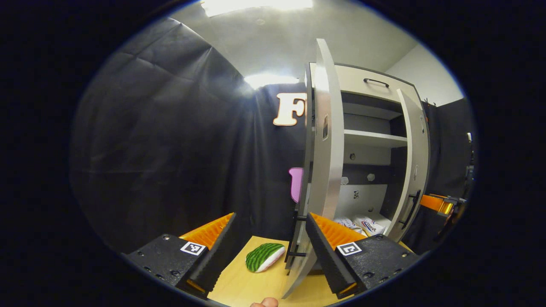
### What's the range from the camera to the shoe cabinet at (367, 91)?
338 mm or so.

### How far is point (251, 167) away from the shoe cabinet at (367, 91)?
Somewhere around 881 mm.

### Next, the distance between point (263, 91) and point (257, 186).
Just about 854 mm.

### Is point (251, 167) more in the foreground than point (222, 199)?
No.

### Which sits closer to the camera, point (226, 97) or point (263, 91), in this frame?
Looks like point (226, 97).

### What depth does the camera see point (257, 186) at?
Estimated at 989 mm.

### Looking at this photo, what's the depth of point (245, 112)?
It's roughly 934 mm from the lens.

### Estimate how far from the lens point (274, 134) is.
980 mm from the camera.

